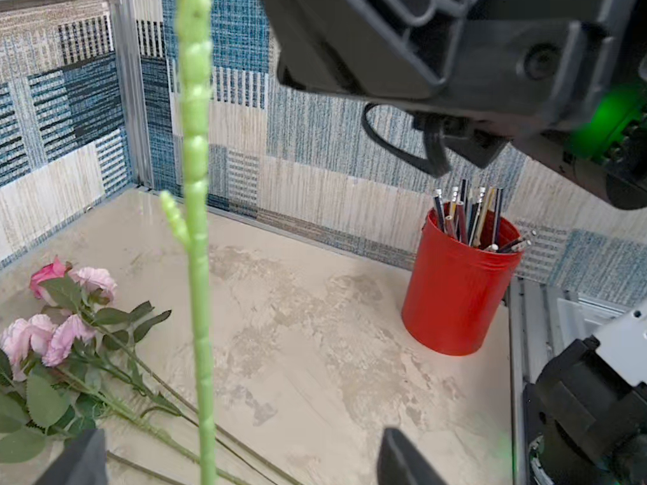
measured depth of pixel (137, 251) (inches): 27.3
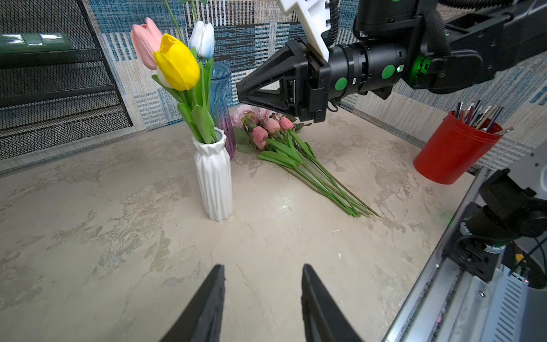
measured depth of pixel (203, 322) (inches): 2.4
